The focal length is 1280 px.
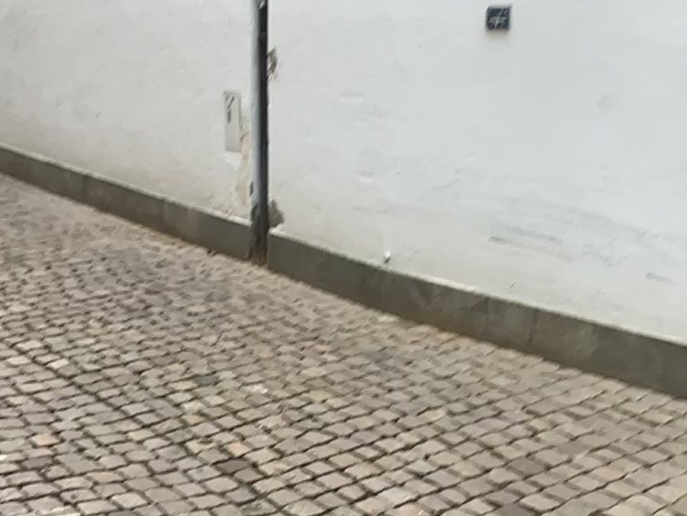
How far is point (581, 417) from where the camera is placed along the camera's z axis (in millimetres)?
4196

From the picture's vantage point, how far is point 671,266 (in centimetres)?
432

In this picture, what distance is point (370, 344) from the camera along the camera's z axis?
4.91 metres

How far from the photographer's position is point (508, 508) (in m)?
3.57

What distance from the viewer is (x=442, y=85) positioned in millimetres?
5009

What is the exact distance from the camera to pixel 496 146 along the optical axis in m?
4.85
